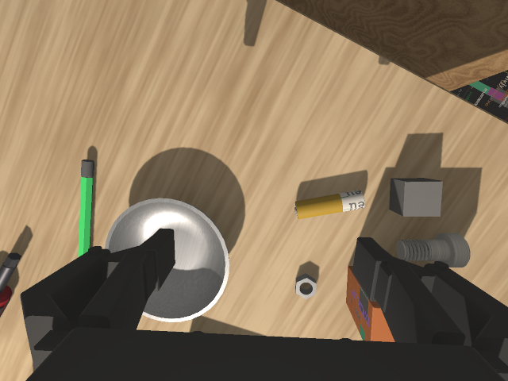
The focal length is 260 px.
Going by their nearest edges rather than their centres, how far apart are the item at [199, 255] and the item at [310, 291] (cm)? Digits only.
5.6
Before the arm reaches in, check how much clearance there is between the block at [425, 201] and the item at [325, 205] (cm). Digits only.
2.2
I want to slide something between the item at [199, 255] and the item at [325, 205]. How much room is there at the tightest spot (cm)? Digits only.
5.8
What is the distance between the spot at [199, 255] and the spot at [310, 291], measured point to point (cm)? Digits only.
9.7
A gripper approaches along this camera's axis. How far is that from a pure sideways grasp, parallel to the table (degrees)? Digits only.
80
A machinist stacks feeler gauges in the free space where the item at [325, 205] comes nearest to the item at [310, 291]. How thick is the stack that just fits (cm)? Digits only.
4.9
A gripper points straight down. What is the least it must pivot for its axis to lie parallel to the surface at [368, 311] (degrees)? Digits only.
1
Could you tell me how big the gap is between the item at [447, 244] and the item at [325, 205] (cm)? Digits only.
3.6
